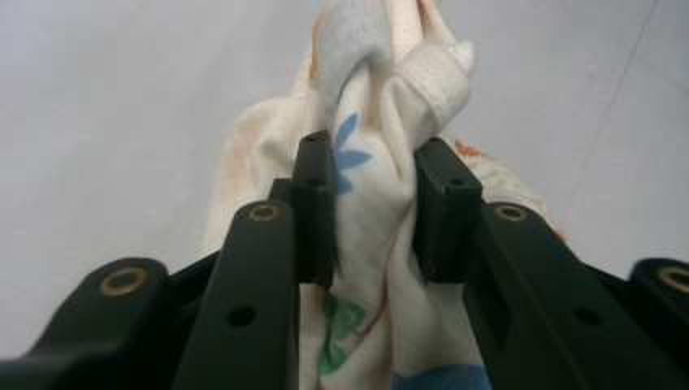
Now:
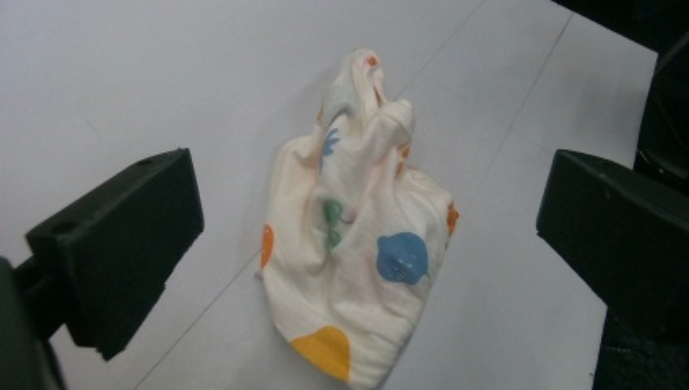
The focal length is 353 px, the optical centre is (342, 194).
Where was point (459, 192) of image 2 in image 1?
[552, 181]
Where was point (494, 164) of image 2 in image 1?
[609, 125]
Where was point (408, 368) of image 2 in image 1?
out of view
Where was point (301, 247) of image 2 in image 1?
hidden
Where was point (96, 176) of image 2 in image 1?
out of view
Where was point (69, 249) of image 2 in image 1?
on the gripper
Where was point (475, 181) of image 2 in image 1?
[578, 158]
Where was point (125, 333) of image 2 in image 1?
on the gripper
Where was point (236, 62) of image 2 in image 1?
out of view
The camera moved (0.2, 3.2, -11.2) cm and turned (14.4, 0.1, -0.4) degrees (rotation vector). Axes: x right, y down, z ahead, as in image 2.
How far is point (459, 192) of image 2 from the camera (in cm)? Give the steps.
Same point in image 1: (552, 181)
Lens distortion: small
Without the rotation = (552, 181) rotated by (-14.4, -0.1, 0.4) degrees = (556, 272)
Parallax in x = 556 - 459 = 97 px
Pixels from centre = 556 - 342 = 214 px
Depth = (focal length * move right - pixels from centre * move ahead) / parallax = (353 * 0.2 - 214 * (-11.2)) / 97 = (70.6 - (-2396.8)) / 97 = 2467.4 / 97 = 25.4 cm
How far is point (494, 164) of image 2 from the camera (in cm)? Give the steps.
Same point in image 1: (609, 125)
Lens distortion: small
Without the rotation = (609, 125) rotated by (-14.4, -0.1, 0.4) degrees = (604, 216)
Parallax in x = 604 - 494 = 110 px
Pixels from centre = 604 - 342 = 262 px
Depth = (focal length * move right - pixels from centre * move ahead) / parallax = (353 * 0.2 - 262 * (-11.2)) / 110 = (70.6 - (-2934.4)) / 110 = 3005 / 110 = 27.3 cm
